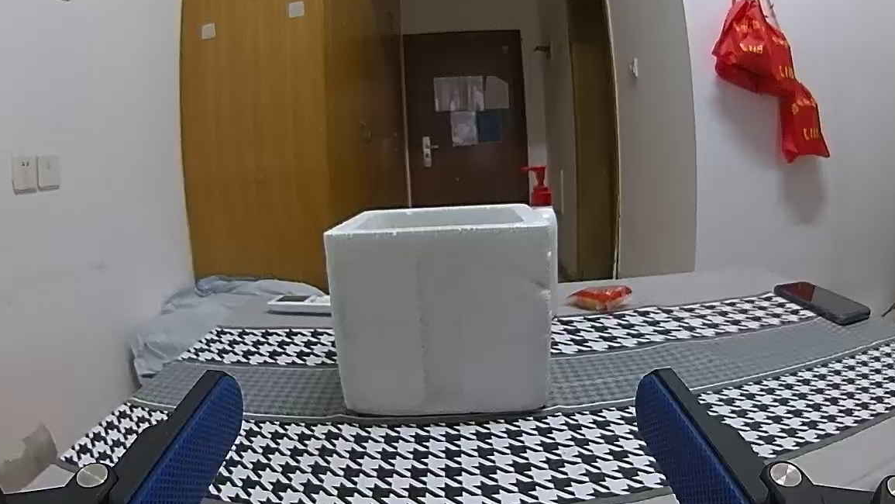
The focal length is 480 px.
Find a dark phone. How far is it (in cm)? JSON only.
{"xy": [822, 301], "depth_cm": 49.8}
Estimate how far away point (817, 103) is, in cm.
136.8
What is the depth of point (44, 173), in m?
0.898
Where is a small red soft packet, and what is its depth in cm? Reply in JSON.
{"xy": [601, 297], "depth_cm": 61.9}
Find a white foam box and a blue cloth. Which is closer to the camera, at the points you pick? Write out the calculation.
White foam box: pixel (444, 311), depth ≈ 37.0 cm
Blue cloth: pixel (187, 322), depth ≈ 132.0 cm
Compare the depths: 37.0 < 132.0
Closer: white foam box
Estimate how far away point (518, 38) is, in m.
3.900
